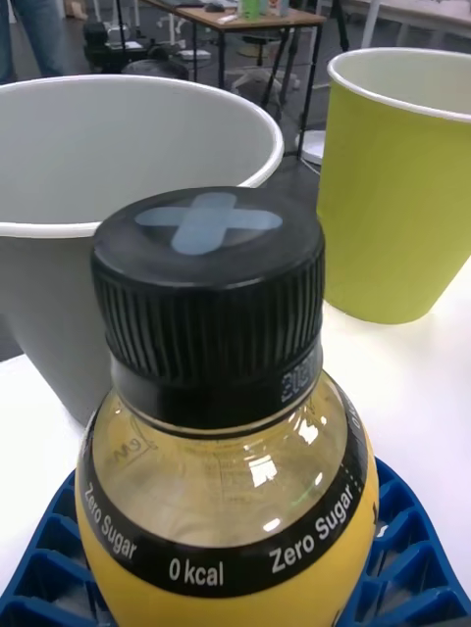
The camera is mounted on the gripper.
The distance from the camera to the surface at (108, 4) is 3219 millimetres.
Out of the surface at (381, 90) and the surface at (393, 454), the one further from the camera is the surface at (381, 90).
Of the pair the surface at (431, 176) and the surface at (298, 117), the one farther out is the surface at (298, 117).
